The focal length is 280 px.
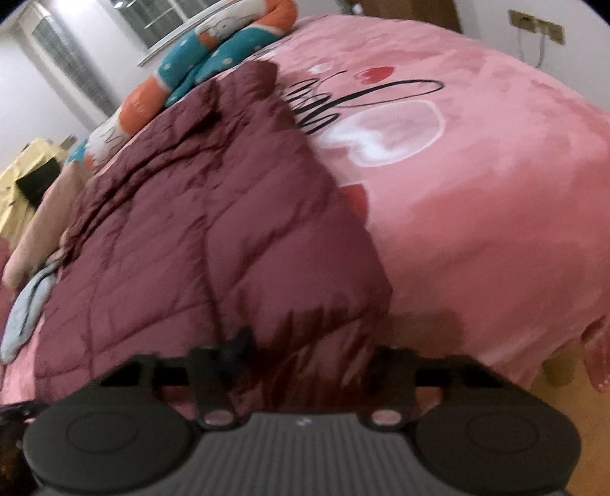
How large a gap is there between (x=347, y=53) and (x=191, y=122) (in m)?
0.24

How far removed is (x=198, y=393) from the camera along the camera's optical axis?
64mm

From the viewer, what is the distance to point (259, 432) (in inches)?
1.99

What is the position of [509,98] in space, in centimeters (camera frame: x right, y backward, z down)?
(15.9, -14.9, -13.2)

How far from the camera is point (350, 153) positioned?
0.609ft

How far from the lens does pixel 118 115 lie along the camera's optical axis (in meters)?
0.77

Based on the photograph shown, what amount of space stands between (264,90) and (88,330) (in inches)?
13.11

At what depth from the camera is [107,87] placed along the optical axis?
5.296 feet

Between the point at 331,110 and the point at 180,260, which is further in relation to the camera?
the point at 331,110

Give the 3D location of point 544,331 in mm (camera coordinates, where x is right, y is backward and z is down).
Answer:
(98, -84, 27)

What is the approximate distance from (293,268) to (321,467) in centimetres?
9.6

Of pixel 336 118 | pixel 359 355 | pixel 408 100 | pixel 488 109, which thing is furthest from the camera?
pixel 336 118

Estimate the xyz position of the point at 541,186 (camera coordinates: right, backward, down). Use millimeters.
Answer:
(126, -108, -43)

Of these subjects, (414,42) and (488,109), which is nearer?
(488,109)

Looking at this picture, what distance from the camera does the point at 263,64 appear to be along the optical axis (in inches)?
13.13

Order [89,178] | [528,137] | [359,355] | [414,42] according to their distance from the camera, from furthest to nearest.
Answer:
[89,178], [414,42], [528,137], [359,355]

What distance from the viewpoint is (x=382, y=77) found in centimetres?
24.0

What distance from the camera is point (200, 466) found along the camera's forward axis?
0.130 ft

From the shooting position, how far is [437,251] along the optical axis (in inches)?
4.78

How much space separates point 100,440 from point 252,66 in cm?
43.3

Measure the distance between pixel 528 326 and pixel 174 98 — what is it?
1043 mm

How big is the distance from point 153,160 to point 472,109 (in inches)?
13.68
